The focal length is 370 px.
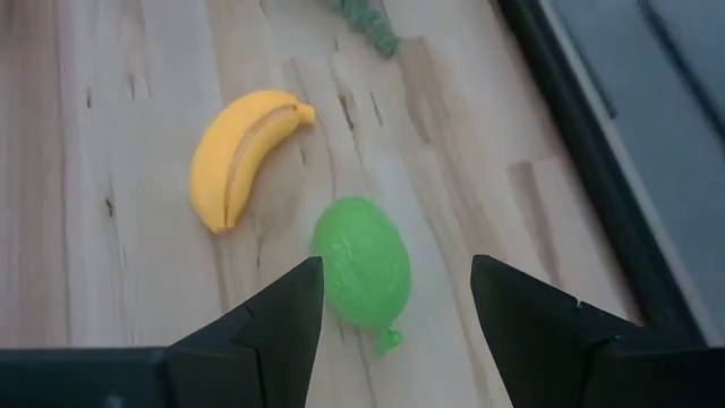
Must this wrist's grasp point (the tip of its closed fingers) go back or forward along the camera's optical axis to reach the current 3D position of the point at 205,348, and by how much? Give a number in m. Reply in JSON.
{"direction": "back", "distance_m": 0.053}

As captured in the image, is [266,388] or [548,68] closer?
[266,388]

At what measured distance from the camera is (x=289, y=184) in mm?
231

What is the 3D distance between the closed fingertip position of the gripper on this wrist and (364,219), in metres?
0.08

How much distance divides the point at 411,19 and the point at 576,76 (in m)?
0.13

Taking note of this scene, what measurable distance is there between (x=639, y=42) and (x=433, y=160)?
1704mm

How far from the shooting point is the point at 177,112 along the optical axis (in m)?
0.24

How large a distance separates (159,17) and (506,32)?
26.2 cm

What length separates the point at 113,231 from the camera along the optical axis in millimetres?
211

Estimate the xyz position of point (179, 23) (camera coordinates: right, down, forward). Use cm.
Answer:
(-13.3, -13.1, 26.0)

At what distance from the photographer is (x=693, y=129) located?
1345 mm

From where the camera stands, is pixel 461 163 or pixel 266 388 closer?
pixel 266 388

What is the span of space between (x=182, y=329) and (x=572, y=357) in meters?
0.20

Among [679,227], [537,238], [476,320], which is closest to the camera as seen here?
[476,320]

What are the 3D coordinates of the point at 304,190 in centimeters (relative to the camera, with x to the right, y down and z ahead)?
(-3.8, -1.0, 23.1)

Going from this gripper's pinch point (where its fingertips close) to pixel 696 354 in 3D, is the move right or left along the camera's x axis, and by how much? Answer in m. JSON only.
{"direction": "right", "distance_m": 0.027}

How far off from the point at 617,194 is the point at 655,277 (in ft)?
0.18

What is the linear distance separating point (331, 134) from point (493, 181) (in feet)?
0.37

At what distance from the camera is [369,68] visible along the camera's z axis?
0.872 ft

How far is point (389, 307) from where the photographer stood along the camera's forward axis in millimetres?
179

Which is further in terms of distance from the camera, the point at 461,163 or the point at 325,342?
the point at 461,163

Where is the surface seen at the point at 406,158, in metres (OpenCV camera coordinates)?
(0.028, -0.032, 0.246)

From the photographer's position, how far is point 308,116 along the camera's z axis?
234 millimetres

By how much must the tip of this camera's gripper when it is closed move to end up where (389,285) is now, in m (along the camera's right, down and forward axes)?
(0.001, 0.020, 0.069)

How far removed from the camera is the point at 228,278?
0.688 feet

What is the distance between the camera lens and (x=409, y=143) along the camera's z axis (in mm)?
250

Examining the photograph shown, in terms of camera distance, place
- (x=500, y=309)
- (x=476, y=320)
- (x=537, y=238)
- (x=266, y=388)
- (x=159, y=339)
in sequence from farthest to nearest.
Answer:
(x=537, y=238)
(x=476, y=320)
(x=159, y=339)
(x=500, y=309)
(x=266, y=388)
